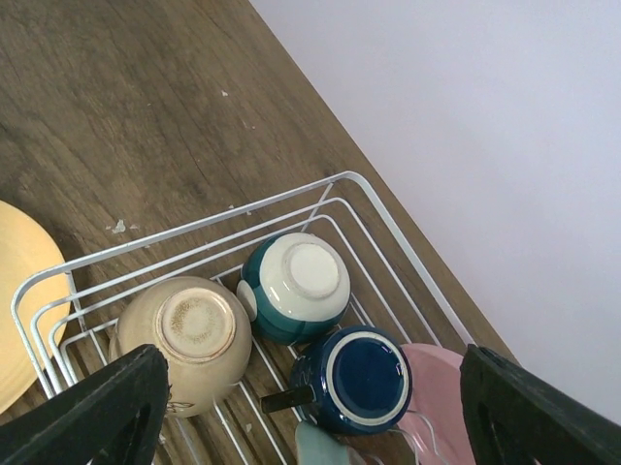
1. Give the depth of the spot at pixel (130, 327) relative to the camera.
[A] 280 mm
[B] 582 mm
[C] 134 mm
[A]
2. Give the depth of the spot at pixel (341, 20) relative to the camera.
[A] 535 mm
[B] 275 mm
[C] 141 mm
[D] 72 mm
[A]
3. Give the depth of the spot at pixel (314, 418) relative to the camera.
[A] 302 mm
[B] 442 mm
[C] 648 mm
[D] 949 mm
[A]
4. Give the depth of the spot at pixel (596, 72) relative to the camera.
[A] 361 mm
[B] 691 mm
[A]
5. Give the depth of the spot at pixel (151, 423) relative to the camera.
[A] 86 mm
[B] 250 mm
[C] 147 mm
[A]
